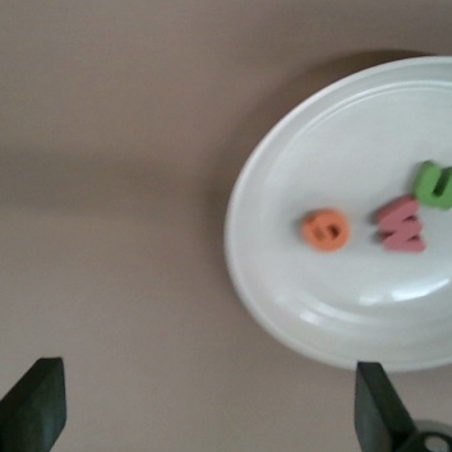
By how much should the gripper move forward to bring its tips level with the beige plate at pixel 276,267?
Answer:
~0.130 metres
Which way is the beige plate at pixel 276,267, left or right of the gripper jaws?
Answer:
right
